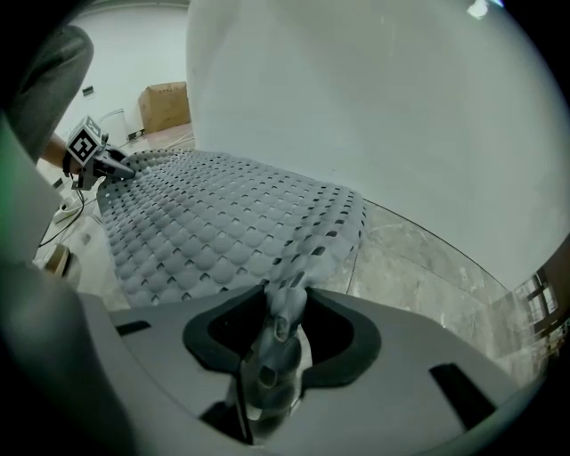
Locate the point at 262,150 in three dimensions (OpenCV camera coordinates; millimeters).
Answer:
(-55, -180, 307)

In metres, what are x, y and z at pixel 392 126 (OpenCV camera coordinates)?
(0.178, -0.159, 0.157)

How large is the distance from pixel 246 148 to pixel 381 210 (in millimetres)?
358

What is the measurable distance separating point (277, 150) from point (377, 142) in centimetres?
20.8

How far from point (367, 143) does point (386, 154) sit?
3.8 centimetres

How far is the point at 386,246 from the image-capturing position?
0.606 feet

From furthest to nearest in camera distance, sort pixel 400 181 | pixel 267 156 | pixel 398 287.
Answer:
1. pixel 267 156
2. pixel 400 181
3. pixel 398 287

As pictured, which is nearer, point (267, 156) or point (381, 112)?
point (381, 112)

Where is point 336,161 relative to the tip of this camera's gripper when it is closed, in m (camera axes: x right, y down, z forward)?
(0.109, -0.174, 0.136)

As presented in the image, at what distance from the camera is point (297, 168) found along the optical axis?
294 millimetres

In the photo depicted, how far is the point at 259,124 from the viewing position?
26.9cm

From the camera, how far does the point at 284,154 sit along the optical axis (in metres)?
0.287

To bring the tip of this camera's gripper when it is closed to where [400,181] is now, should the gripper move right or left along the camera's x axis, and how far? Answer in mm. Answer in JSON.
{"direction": "right", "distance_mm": 222}

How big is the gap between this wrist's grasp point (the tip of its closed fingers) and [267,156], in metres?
0.299

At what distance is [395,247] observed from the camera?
0.183 meters

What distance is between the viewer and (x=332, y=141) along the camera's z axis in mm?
224

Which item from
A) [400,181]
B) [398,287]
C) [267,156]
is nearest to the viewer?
[398,287]

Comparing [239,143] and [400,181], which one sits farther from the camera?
[239,143]

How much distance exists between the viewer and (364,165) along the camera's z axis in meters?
0.219

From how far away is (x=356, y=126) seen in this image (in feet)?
0.615

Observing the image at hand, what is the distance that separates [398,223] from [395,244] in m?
0.059

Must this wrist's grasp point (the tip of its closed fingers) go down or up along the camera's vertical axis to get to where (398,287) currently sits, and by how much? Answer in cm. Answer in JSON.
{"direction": "down", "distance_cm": 3.6}

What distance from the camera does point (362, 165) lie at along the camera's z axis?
221 mm

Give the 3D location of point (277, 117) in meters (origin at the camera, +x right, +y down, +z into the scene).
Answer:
(-0.015, -0.225, 0.243)

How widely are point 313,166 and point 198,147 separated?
441mm

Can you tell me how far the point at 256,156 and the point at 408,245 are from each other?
389 millimetres
